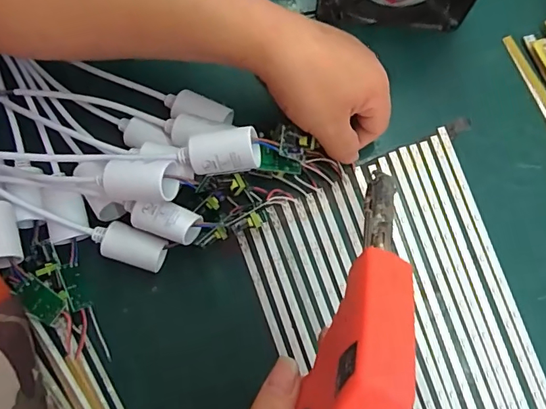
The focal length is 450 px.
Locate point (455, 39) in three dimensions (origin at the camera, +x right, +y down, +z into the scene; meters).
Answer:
(0.152, -0.137, 0.373)

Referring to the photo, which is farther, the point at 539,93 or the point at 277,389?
the point at 539,93

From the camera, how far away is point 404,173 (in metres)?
0.354

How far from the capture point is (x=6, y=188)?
0.334 meters

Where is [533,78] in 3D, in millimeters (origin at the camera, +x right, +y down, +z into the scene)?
(212, -103, 367)

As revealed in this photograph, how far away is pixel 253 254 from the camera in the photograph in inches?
13.63

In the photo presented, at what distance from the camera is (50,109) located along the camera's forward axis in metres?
0.365

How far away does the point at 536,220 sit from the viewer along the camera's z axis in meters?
0.346

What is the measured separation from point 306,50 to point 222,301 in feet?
0.629

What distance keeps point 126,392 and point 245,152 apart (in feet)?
0.653

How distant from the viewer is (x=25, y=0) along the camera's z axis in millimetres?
282

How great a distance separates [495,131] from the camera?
0.360 metres

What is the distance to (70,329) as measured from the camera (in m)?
0.333

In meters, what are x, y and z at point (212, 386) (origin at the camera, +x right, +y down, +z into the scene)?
(-0.045, 0.135, 0.333)

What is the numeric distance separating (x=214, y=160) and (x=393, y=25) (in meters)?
0.207

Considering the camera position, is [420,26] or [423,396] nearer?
[423,396]

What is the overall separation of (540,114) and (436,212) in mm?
119

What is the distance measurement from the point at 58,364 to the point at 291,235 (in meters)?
0.197

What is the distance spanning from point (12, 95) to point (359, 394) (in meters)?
0.349

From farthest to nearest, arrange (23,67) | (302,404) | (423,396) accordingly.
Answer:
(23,67)
(423,396)
(302,404)

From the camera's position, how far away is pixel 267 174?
0.342 meters

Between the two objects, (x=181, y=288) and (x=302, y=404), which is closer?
(x=302, y=404)

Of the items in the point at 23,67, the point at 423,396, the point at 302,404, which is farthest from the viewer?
the point at 23,67
